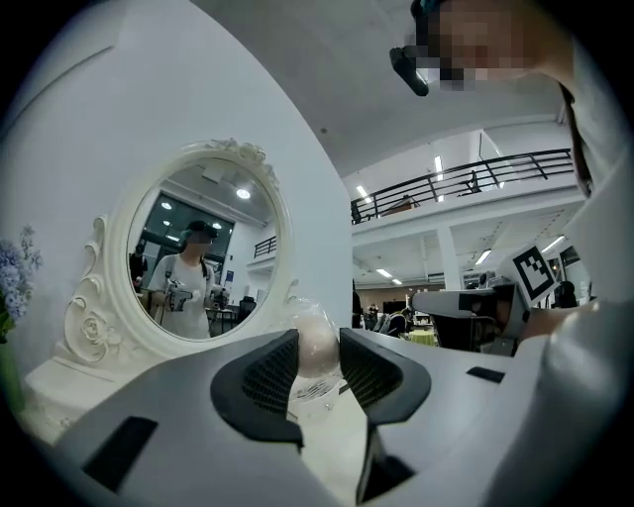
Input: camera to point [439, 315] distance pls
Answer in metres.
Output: It's about 0.141m away.
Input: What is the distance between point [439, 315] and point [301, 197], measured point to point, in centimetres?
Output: 70.8cm or so.
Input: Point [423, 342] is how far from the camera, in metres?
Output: The camera is 2.315m from point [423, 342].
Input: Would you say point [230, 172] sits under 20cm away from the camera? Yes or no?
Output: No
